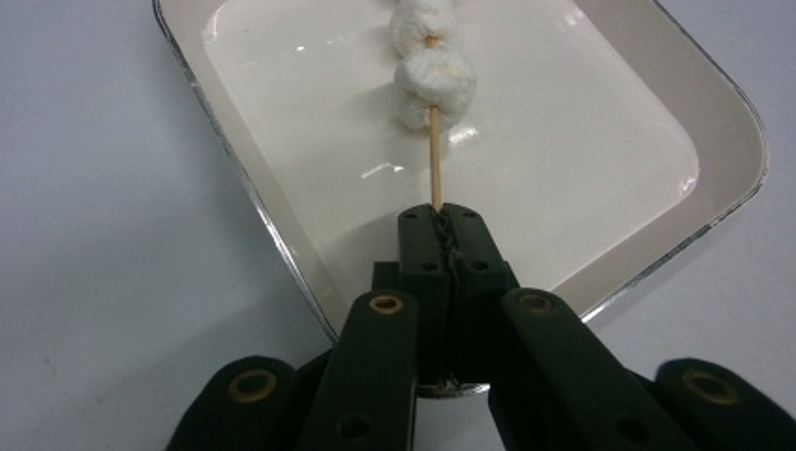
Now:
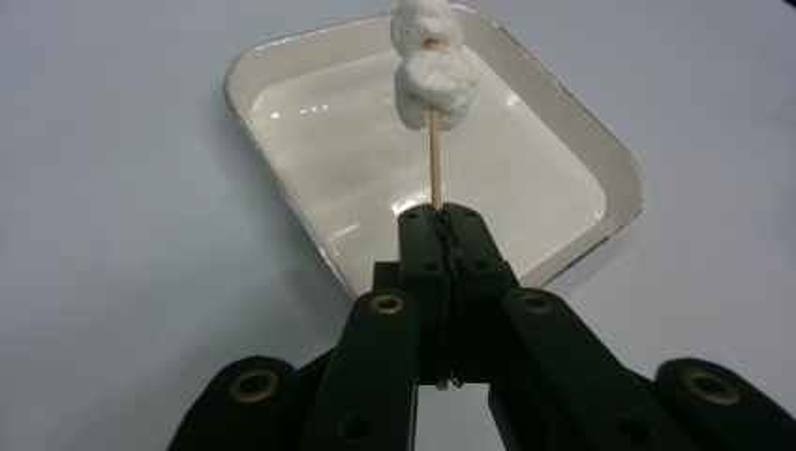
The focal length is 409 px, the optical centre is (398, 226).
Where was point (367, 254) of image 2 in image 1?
[352, 241]
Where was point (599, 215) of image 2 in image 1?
[688, 187]
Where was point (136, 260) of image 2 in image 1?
[28, 245]
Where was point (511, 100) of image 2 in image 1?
[572, 17]
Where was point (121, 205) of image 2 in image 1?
[12, 166]
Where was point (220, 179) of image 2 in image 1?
[154, 130]
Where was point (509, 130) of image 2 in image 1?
[566, 62]
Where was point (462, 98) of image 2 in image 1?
moved
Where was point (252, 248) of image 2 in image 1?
[192, 231]
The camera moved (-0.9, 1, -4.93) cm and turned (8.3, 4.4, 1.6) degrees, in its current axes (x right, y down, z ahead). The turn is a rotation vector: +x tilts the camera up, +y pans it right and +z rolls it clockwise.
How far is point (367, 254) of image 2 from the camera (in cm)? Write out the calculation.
Match in image 1: (352, 241)
Lens distortion: small
Corrected for the turn = (352, 241) rotated by (-8.3, -4.4, -1.6) degrees = (320, 303)
Parallax in y = 303 − 254 = 49 px
Pixels from centre = 303 − 226 = 77 px
Depth = (focal length × move down − pixels from centre × move ahead) / parallax = (409 × 1 − 77 × (-4.93)) / 49 = (409 − (-379.61)) / 49 = 788.61 / 49 = 16.1 cm
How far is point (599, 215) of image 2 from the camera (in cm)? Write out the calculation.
Match in image 1: (688, 187)
Lens distortion: small
Corrected for the turn = (688, 187) rotated by (-8.3, -4.4, -1.6) degrees = (642, 240)
Parallax in x = 642 − 599 = 43 px
Pixels from centre = 642 − 398 = 244 px
Depth = (focal length × move right − pixels from centre × move ahead) / parallax = (409 × (-0.9) − 244 × (-4.93)) / 43 = (-368.1 − (-1202.92)) / 43 = 834.82 / 43 = 19.4 cm
